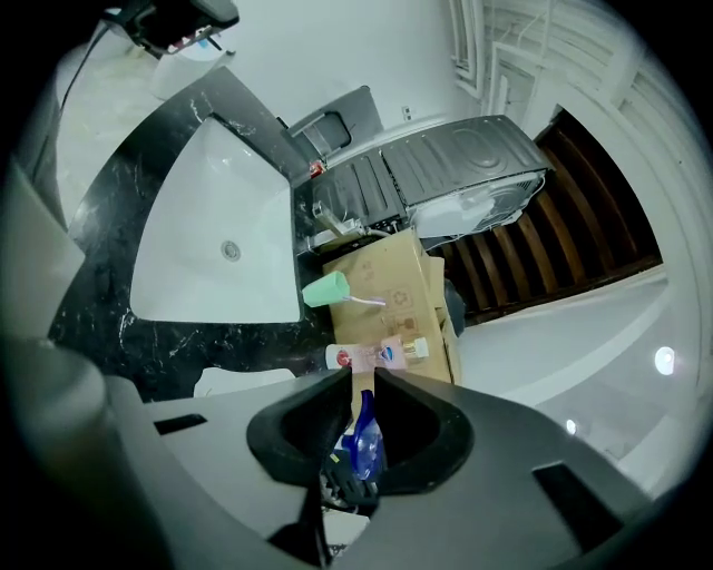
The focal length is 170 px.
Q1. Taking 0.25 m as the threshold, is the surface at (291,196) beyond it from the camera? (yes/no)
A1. yes

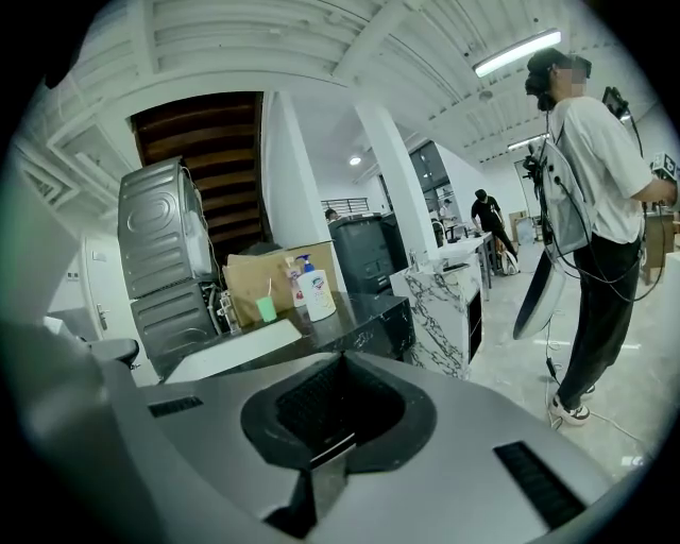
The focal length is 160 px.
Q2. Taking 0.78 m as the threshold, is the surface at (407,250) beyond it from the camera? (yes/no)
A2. yes

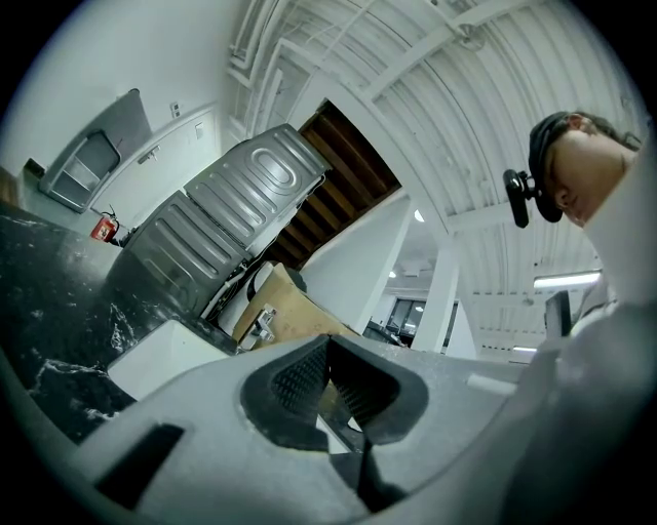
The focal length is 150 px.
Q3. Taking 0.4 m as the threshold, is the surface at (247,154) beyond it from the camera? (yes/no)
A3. yes

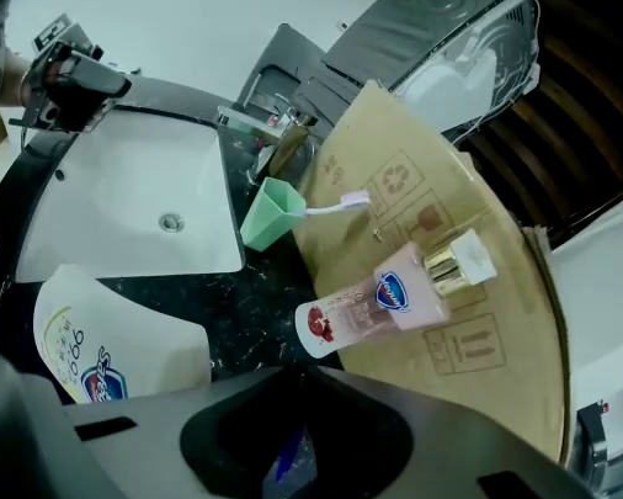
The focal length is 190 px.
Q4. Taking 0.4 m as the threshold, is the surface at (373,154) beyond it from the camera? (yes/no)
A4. no

